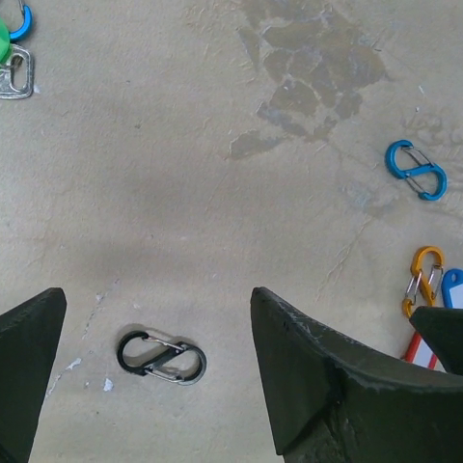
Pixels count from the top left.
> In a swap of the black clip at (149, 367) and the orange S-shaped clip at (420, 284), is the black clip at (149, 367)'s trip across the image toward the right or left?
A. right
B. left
A
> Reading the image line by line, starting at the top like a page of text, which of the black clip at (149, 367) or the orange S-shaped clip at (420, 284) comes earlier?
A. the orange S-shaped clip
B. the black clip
A
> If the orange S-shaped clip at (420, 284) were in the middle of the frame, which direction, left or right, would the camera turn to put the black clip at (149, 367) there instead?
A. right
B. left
B
